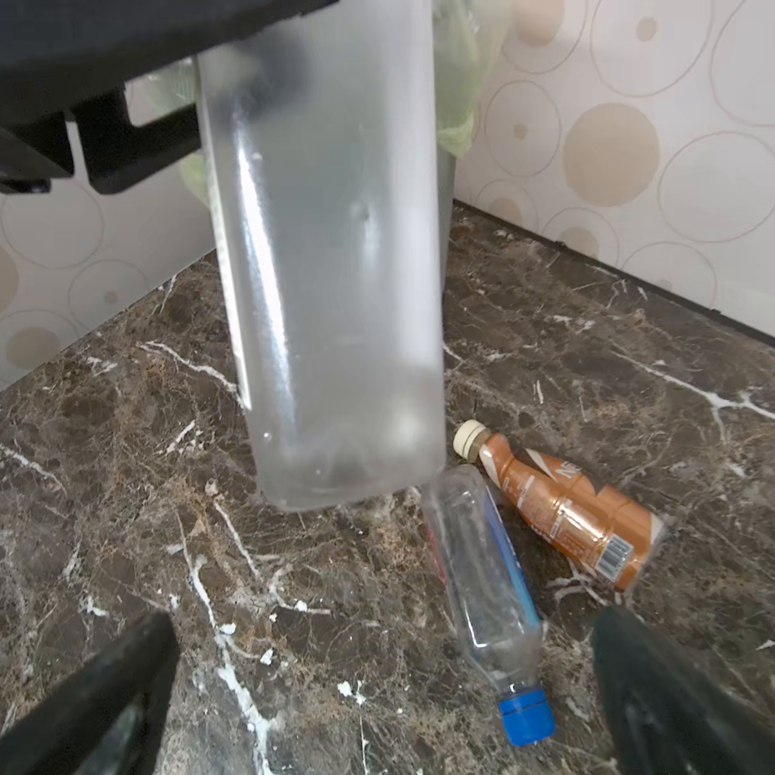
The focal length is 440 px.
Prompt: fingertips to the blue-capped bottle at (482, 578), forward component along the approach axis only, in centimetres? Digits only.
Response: 13.9

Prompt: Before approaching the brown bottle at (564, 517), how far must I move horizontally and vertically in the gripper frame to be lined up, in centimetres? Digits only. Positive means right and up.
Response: (13.0, -13.0)

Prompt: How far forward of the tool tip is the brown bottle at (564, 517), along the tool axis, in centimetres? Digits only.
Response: 17.1

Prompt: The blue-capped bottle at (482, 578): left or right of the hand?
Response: right

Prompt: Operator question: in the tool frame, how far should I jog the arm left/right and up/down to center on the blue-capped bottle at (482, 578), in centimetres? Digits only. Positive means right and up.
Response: (6.8, -14.9)

